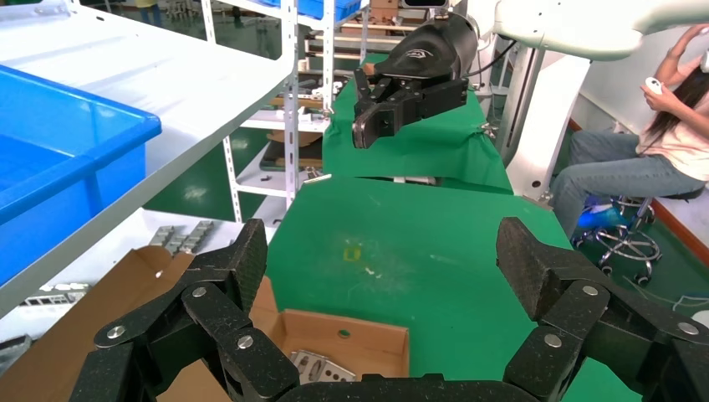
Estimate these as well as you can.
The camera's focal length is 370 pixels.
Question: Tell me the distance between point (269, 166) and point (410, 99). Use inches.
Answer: They're about 60.6 inches apart.

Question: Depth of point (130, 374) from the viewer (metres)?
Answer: Roughly 0.082 metres from the viewpoint.

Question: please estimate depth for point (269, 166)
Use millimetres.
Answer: Roughly 1805 millimetres from the viewpoint.

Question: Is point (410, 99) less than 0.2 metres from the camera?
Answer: no

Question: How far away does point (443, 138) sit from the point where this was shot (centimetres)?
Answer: It's roughly 133.6 centimetres from the lens.

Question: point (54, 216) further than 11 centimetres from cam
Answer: yes

